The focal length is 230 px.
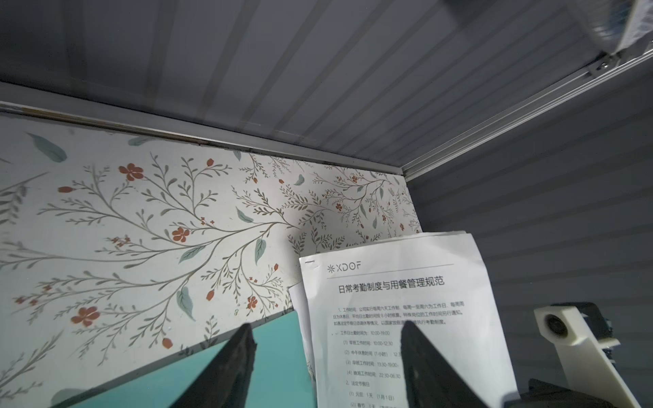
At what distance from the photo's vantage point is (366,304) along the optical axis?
0.883 ft

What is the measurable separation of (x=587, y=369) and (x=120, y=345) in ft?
1.401

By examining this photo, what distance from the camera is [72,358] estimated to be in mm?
172

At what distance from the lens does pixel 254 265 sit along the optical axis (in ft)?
0.947

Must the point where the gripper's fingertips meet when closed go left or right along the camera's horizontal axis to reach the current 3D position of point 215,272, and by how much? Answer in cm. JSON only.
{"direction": "left", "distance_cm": 12.4}

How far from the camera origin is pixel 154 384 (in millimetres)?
193

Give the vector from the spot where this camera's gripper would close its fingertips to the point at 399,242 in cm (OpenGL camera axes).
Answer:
(8.6, 1.0, -17.4)

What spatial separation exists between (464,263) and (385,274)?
84 millimetres

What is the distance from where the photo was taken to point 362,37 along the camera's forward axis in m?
0.265

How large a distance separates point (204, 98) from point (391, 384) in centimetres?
38.3

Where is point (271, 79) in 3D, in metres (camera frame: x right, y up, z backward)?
(-0.070, 0.148, -0.290)

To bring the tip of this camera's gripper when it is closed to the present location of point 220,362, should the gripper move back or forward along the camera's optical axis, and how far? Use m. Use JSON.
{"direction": "back", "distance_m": 0.022}

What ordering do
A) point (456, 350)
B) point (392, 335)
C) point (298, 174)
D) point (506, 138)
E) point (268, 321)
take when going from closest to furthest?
point (456, 350), point (392, 335), point (268, 321), point (298, 174), point (506, 138)

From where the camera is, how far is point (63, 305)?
17.7 cm

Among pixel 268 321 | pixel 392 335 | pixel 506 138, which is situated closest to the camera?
pixel 392 335

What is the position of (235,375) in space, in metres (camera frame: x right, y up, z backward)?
(-0.030, -0.053, -0.076)

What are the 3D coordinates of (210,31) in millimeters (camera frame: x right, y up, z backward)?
(-111, 155, -219)

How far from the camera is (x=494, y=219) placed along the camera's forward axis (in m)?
0.577

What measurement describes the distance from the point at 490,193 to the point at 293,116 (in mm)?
529

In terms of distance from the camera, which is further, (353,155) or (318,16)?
(353,155)

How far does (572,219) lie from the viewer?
1.573 ft

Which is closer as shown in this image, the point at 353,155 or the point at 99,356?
the point at 99,356

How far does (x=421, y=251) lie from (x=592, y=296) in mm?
488

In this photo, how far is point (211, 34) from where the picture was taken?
22.2 cm

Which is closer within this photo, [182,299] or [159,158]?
[182,299]

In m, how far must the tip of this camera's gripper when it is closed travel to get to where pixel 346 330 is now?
0.202

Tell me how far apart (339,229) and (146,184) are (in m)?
0.281
